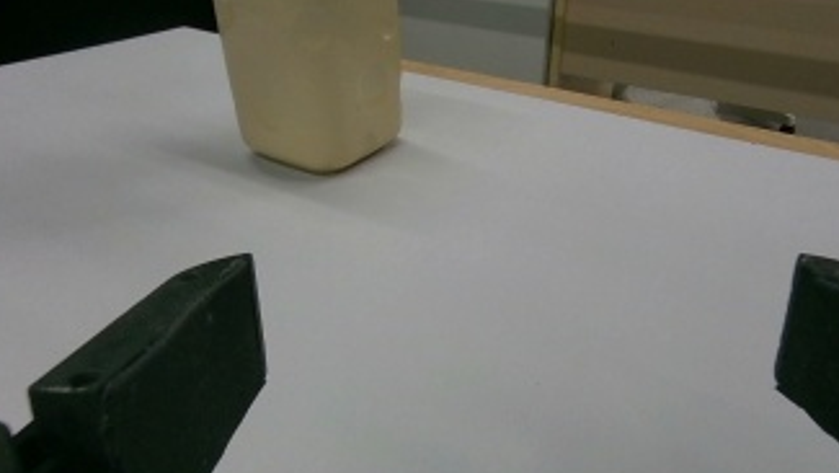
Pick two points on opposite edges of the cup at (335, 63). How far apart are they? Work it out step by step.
Physical span: about 9.7 cm
Opposite edges: (225, 63), (398, 63)
Span in the image = 398 - 225 = 173 px
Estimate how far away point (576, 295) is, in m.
0.240
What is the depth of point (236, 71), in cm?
31.4
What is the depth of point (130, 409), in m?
0.061
